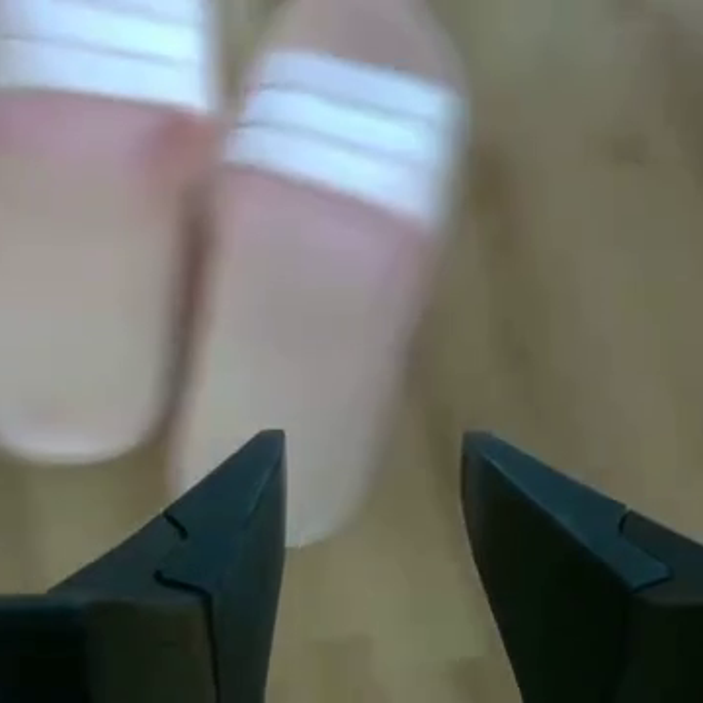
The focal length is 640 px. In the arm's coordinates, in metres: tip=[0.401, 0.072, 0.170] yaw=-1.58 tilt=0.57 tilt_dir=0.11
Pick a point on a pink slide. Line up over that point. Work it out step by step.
Pink slide: at (90, 129)
Spot straight below the gripper: (383, 476)
Gap right in the picture ≈ -0.112 m
Gap up in the picture ≈ 0.131 m
Picture right, in the arm's axes = (cos(yaw), sin(yaw)) = (cos(-1.58), sin(-1.58)) = (-0.009, -1.000)
Picture up, in the arm's axes = (-sin(yaw), cos(yaw)) = (1.000, -0.009)
Move = gap right × picture right + gap up × picture up = -0.112 × (-0.009, -1.000) + 0.131 × (1.000, -0.009) = (0.132, 0.111) m
Target = tip + move = (0.401, 0.072) + (0.132, 0.111) = (0.533, 0.183) m
Length of the move = √(0.132² + 0.111²) = 0.172 m
Lined up before moving (within 0.02 m)? 0.172 ≥ 0.02, so no
